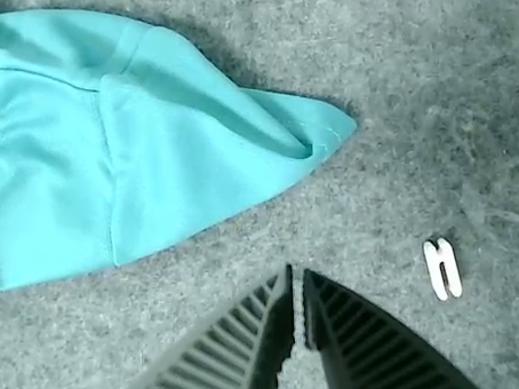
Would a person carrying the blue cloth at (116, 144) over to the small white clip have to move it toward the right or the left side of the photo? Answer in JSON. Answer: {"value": "right"}
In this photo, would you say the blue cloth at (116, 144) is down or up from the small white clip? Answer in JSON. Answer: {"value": "up"}
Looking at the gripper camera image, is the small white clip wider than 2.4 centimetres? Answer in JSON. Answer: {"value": false}
